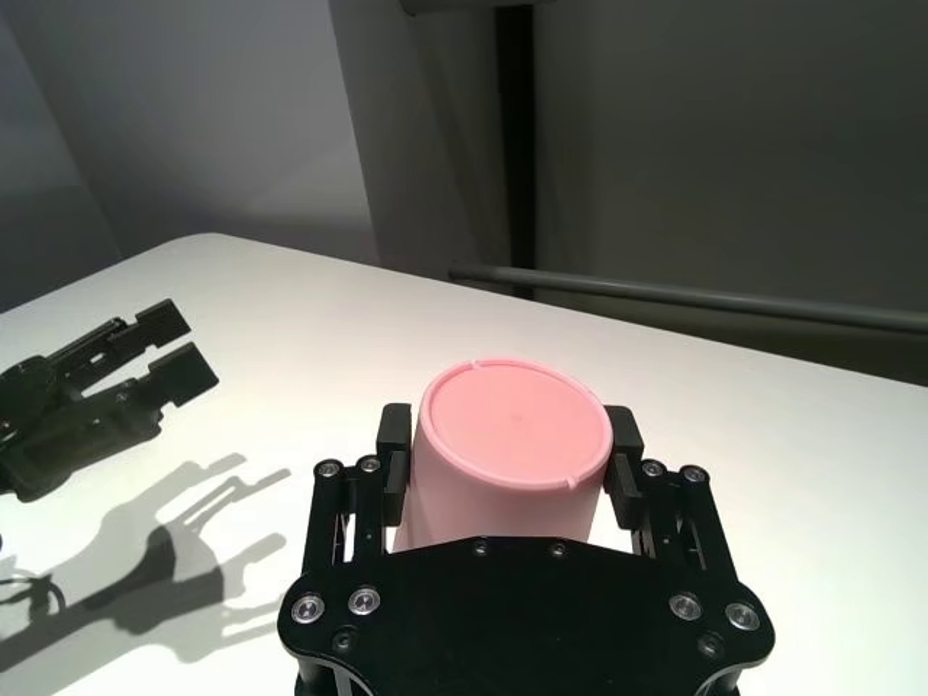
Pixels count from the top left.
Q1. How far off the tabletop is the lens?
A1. 23.8 centimetres

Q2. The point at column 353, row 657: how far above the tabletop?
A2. 14.7 centimetres

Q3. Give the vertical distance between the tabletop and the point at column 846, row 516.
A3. 0.0 centimetres

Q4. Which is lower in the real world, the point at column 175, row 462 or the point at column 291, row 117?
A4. the point at column 175, row 462

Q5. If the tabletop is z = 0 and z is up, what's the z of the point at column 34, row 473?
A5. 10.7 centimetres

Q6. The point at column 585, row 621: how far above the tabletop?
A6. 14.2 centimetres

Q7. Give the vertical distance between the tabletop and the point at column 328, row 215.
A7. 2.1 centimetres

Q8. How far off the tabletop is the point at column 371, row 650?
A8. 14.6 centimetres

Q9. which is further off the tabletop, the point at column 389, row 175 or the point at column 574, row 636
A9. the point at column 574, row 636

